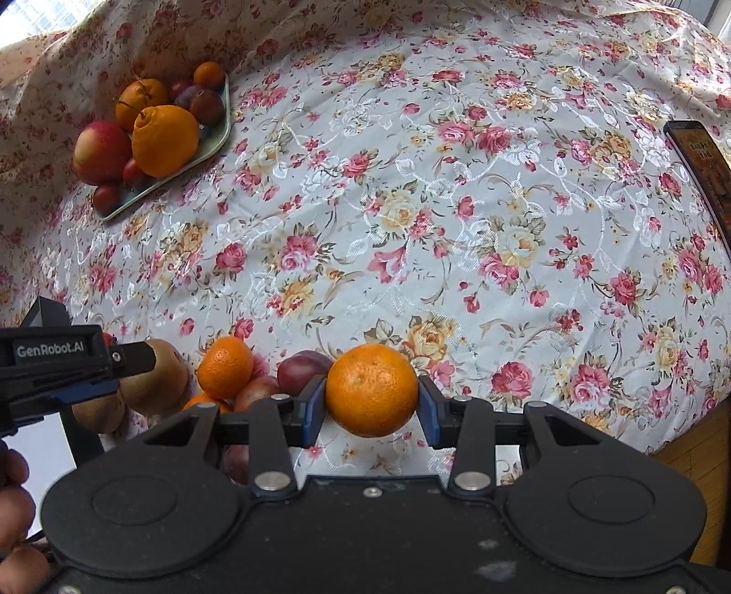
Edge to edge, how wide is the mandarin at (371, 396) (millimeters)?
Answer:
about 32 mm
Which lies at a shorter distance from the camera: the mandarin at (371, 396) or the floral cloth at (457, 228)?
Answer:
the mandarin
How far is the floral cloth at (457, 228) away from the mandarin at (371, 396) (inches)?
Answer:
about 6 in
